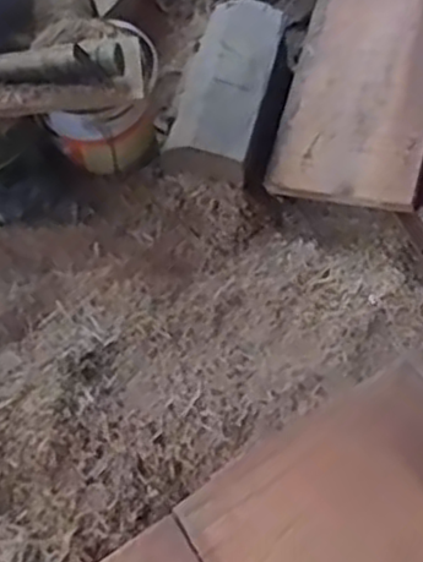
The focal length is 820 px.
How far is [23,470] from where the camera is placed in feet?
3.360

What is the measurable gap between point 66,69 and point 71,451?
49.8 centimetres

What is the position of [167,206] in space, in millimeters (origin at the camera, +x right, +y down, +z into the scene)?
(-68, -118, 1284)

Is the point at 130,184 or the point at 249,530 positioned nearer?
the point at 249,530

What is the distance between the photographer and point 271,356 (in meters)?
1.148

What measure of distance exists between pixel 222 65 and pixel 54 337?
1.682 feet

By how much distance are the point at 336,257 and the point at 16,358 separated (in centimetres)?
48.9

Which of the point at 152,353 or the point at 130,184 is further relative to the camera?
the point at 130,184

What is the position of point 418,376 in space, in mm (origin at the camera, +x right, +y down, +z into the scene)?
(181, 83, 705)

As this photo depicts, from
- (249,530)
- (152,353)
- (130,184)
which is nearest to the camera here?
(249,530)

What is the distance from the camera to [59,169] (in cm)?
125.3

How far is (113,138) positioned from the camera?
123.6cm

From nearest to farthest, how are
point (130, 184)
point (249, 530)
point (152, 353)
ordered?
point (249, 530) < point (152, 353) < point (130, 184)

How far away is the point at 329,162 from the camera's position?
4.074 feet

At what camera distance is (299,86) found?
132.0 centimetres

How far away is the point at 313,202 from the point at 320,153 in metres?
0.090

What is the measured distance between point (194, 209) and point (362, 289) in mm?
289

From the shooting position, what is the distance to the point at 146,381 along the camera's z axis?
1108 mm

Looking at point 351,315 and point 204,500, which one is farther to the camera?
point 351,315

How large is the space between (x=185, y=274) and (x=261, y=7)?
1.627 feet

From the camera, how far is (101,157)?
1270 millimetres

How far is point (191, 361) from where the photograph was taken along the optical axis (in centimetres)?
112.9

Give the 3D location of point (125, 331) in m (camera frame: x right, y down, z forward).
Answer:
(-0.115, 0.067, 1.135)
